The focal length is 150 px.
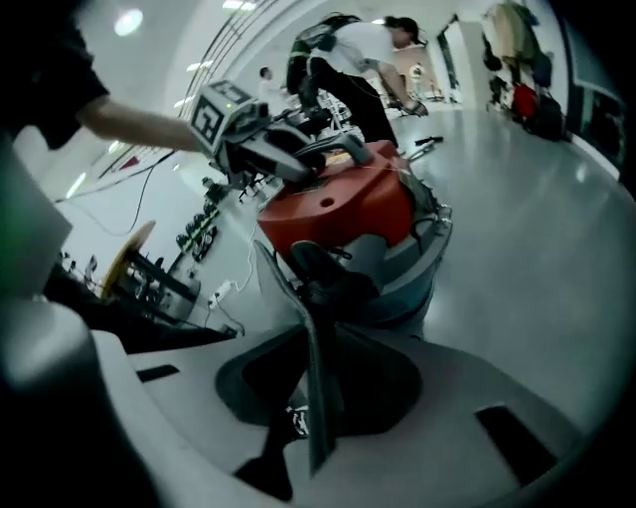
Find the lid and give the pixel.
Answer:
(343, 212)

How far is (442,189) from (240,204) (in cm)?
289.7

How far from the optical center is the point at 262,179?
2628 mm

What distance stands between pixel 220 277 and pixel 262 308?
0.737 m

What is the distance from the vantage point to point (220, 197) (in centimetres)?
513.6

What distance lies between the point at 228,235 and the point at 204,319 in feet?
3.841

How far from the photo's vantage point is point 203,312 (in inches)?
38.39

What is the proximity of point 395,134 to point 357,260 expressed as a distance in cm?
209.9

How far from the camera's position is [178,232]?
2910 mm

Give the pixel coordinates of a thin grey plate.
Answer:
(312, 347)

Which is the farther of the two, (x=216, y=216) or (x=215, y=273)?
(x=216, y=216)

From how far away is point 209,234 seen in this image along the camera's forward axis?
81.52 inches

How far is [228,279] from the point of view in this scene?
107.0cm

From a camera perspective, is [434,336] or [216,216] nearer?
[434,336]

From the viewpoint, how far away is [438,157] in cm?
80.9

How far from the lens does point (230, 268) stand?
1.171 metres

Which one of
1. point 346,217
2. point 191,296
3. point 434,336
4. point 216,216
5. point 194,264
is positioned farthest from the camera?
point 216,216

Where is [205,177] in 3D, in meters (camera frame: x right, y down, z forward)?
(-4.518, -2.971, 4.825)

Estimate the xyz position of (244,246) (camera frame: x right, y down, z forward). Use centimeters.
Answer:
(-66.1, -4.1, 127.9)
